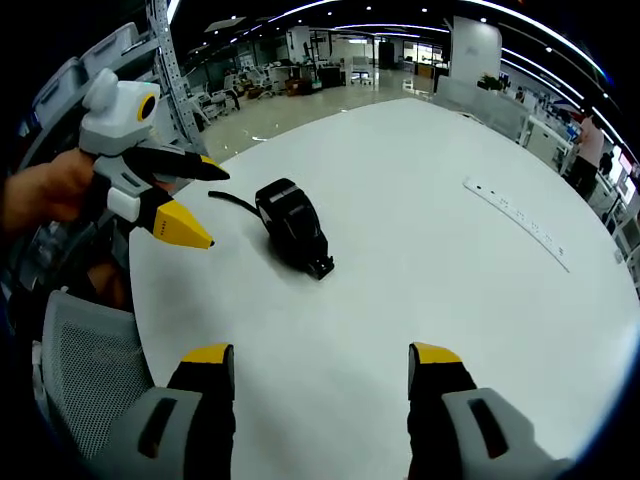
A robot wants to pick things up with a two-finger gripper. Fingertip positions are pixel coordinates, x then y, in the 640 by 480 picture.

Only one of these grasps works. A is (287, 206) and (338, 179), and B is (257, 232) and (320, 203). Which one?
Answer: B

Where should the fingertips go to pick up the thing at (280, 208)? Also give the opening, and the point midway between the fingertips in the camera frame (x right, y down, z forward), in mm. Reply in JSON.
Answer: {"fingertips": [[268, 237], [317, 207]], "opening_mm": 64, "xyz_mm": [-32, -26, 220]}

